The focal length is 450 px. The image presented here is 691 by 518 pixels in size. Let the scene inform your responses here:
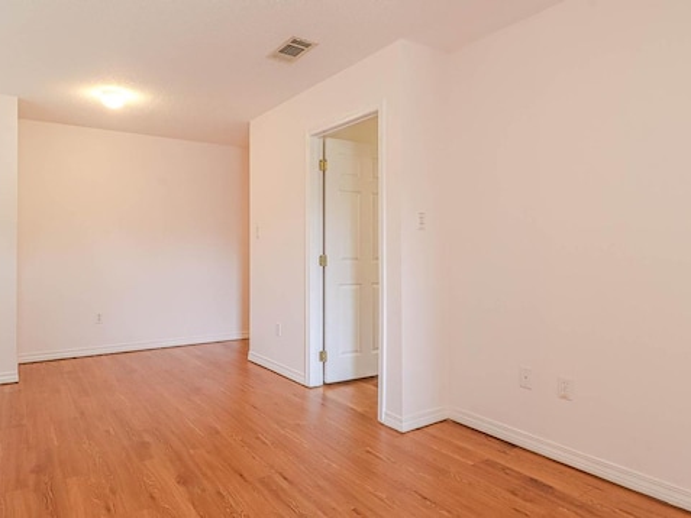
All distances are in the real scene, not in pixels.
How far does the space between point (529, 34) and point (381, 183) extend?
44.7 inches

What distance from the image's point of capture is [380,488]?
212 centimetres

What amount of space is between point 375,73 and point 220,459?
251 centimetres

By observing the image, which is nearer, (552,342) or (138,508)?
(138,508)

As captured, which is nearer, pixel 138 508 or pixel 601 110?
pixel 138 508

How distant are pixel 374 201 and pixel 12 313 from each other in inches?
128

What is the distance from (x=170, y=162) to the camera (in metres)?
5.13

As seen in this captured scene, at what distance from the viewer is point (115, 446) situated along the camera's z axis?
2.43m

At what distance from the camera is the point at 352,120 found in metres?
3.24

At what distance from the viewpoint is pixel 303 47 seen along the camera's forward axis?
9.45 feet

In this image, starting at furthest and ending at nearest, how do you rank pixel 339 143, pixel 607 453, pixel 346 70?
pixel 339 143 > pixel 346 70 > pixel 607 453

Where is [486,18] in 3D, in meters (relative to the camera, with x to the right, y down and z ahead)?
(0.77, -1.34, 2.61)

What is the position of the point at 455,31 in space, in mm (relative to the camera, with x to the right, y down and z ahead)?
(636, -1343, 2754)

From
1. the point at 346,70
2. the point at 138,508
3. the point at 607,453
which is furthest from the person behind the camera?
the point at 346,70

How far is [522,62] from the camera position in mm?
2668

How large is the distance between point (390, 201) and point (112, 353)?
3587mm

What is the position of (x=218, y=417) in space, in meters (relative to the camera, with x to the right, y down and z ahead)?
(-0.84, 1.04, 2.92)

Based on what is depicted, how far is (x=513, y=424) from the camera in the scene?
271 cm

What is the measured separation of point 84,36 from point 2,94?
1.52 meters

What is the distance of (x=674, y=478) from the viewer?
212 cm

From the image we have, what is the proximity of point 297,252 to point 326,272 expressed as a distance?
1.02ft

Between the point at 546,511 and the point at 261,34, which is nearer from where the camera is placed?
the point at 546,511

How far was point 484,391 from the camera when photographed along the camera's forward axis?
288 centimetres
